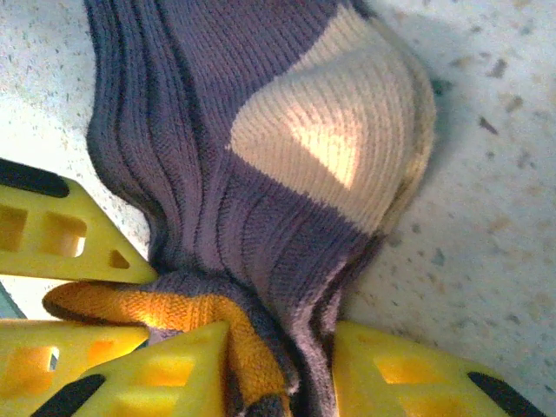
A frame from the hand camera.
What do the fingertips have to move, sideways, up/down and forward/back, to reach the sock at 265,129, in inches?
=> Left 0.2 inches; up 2.1 inches; forward 0.5 inches
